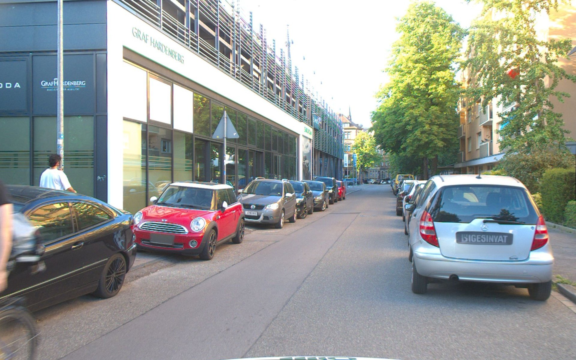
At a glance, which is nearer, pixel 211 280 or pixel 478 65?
pixel 211 280

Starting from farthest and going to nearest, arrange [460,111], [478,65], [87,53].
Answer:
[460,111], [478,65], [87,53]

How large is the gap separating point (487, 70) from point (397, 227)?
11077 mm

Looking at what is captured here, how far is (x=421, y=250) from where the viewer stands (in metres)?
6.37

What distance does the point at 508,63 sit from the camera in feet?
74.9

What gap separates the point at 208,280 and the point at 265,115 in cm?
2074

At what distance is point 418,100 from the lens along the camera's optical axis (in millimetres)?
43035

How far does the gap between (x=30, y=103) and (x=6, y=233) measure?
34.8 feet

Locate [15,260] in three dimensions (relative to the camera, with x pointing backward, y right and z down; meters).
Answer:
(-3.35, -1.92, 0.55)

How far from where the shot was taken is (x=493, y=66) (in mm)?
23996

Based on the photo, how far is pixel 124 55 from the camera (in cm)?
1321

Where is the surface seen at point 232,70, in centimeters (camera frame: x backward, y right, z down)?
(-2248, -279, -472)

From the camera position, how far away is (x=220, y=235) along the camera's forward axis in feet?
34.0

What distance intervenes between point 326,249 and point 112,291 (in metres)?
5.14

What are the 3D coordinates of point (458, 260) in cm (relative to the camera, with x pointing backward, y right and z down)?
(-609, 208, 100)

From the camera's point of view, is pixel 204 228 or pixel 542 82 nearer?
pixel 204 228

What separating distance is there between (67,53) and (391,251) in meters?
9.39

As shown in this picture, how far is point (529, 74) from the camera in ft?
67.5

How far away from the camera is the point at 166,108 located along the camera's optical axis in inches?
619

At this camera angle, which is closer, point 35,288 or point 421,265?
point 35,288

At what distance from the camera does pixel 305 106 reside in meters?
43.7

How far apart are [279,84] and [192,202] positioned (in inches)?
931

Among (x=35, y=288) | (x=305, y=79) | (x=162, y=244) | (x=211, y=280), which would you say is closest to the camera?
(x=35, y=288)
